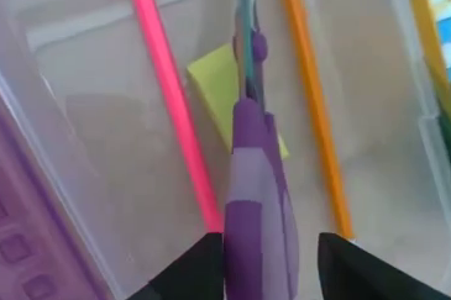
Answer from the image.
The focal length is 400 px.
Under 10 centimetres from my fingertips to the pink pencil at (168, 87)? Return JSON.
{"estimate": true}
Under 4.2 centimetres from my fingertips to the purple scissors at (256, 191)? Return JSON.
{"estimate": true}
